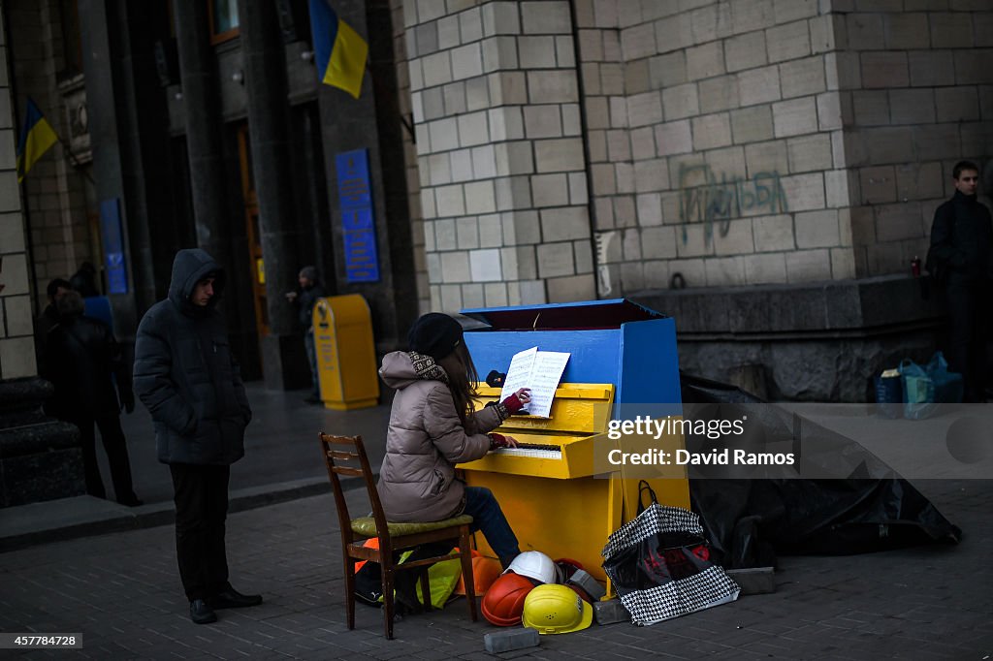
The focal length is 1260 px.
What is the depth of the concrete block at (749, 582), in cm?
587.9
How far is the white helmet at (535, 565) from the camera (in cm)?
582.4
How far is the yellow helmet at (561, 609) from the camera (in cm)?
556.6
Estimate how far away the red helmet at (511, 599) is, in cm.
574.6
